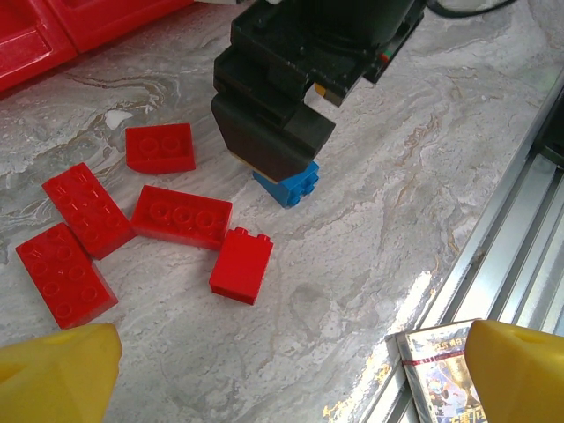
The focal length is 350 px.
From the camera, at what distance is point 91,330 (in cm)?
8.4

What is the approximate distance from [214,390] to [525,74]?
0.440 m

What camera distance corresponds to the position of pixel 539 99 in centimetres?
36.6

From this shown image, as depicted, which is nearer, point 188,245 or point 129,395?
point 129,395

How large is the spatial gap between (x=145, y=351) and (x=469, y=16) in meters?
0.483

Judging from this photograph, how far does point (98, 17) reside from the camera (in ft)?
0.909

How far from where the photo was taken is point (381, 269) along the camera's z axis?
267 millimetres

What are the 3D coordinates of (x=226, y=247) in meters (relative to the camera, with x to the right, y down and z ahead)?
(-0.039, 0.023, 0.225)

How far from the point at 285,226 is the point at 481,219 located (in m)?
0.173

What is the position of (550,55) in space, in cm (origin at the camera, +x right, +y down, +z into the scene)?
(30.7, -18.2, 39.8)

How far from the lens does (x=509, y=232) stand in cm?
29.8

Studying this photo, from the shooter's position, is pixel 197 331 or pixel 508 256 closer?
pixel 197 331

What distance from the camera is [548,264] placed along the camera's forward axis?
0.950 feet

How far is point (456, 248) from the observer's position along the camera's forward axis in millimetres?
283

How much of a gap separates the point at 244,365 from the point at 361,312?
9.1 centimetres

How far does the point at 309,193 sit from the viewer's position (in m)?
0.283

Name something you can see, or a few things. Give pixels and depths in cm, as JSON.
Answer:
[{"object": "red bricks", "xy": [180, 216], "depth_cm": 24.1}, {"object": "table", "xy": [423, 177], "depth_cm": 30.6}]

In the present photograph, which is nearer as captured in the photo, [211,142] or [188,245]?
[188,245]
